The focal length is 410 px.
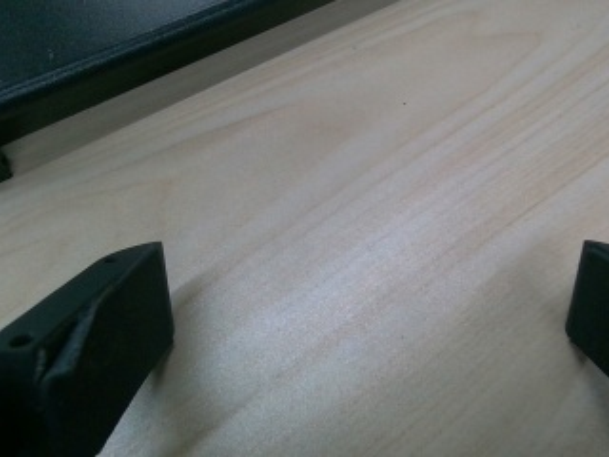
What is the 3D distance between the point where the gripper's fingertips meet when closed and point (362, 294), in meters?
0.016

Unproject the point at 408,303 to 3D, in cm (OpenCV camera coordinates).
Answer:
(3.1, 2.2, 12.1)

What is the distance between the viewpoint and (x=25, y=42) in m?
0.167

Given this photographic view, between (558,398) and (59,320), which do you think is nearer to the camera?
(59,320)

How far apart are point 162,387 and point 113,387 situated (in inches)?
1.71

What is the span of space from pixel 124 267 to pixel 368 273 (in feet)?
0.231

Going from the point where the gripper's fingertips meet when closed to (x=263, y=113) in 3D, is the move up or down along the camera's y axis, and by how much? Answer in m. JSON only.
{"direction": "up", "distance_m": 0.050}

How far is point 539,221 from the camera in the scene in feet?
0.427

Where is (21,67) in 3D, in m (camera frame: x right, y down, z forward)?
(-0.106, -0.061, 0.161)

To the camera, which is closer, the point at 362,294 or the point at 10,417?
the point at 10,417

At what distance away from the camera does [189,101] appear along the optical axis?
157 millimetres

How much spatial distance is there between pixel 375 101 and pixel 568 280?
0.089 metres

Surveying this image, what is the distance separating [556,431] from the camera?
0.104 meters

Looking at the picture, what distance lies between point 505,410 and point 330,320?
0.053 m

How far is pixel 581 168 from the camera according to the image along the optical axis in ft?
0.454

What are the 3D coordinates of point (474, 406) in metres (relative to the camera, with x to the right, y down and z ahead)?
(0.046, 0.048, 0.108)

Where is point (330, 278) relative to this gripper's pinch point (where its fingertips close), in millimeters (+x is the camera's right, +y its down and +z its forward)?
(-8, 8, 13)

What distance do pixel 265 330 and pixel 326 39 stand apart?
123 millimetres

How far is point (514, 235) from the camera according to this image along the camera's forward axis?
5.07 inches

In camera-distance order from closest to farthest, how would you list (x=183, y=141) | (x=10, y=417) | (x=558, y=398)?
1. (x=10, y=417)
2. (x=558, y=398)
3. (x=183, y=141)

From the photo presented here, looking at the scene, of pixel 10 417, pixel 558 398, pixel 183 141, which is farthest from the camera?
pixel 183 141

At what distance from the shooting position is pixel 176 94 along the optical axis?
16.3 cm

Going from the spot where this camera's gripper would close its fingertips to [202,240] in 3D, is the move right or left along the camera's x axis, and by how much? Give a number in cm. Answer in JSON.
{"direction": "left", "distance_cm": 4.8}

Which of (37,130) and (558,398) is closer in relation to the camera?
(558,398)

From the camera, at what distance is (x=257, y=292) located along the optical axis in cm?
12.5

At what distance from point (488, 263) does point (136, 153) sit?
125 millimetres

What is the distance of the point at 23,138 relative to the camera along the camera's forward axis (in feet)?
0.510
